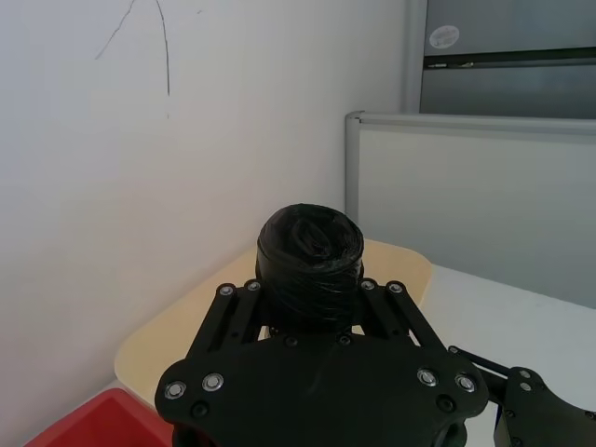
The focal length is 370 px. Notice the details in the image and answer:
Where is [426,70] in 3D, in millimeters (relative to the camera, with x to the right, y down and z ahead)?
(317, -378, 890)

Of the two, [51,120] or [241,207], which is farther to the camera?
[241,207]

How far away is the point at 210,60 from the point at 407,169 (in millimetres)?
451

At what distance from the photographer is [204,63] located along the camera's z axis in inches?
16.28

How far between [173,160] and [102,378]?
27.1 centimetres

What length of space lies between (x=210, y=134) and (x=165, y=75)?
9.1 cm

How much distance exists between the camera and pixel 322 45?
599 mm

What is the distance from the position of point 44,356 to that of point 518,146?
72.7 cm

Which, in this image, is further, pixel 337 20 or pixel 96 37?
pixel 337 20

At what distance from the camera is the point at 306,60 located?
57.7 cm

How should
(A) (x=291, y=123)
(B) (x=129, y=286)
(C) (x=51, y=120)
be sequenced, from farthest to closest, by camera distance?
(A) (x=291, y=123)
(B) (x=129, y=286)
(C) (x=51, y=120)

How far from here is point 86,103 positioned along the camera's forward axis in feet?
1.05

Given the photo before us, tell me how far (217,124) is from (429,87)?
25.81 inches

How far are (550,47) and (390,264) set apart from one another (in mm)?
604

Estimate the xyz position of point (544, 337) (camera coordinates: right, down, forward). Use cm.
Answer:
(35.6, 16.2, 52.2)

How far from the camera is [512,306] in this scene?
1.932ft

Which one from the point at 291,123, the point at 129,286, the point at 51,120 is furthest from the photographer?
the point at 291,123

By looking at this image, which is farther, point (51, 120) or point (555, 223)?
point (555, 223)

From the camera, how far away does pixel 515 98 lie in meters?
0.82

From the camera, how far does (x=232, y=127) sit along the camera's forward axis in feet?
1.57

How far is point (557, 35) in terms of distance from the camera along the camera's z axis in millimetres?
743

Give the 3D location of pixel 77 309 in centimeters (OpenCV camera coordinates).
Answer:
(-22.6, 8.7, 37.4)

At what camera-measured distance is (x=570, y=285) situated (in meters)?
0.66
